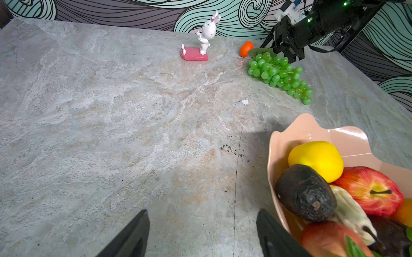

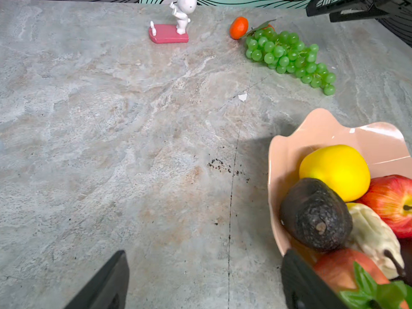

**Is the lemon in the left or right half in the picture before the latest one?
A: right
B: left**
A: right

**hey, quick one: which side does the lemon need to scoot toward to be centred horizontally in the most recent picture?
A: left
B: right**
A: left

